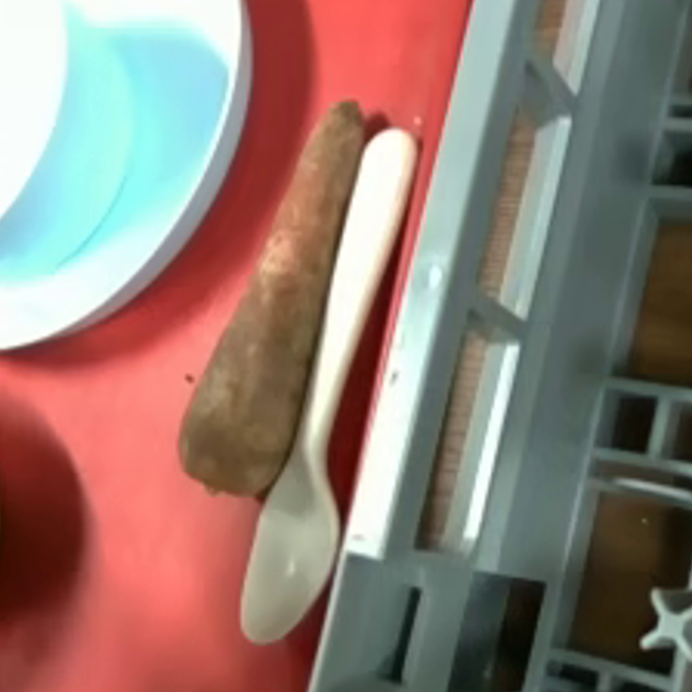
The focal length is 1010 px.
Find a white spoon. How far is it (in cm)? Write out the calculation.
Pixel: (298, 532)
Edges: (275, 639), (384, 131)
Span in pixels = √((384 - 275)² + (639 - 131)²) = 520 px
True span ≈ 15.5 cm
Distance = focal length × true span / span in pixels = 1010 × 15.5 / 520 = 30.1 cm
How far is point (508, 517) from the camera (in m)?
0.226
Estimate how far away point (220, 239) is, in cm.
33.4
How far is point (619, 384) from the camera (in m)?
0.262
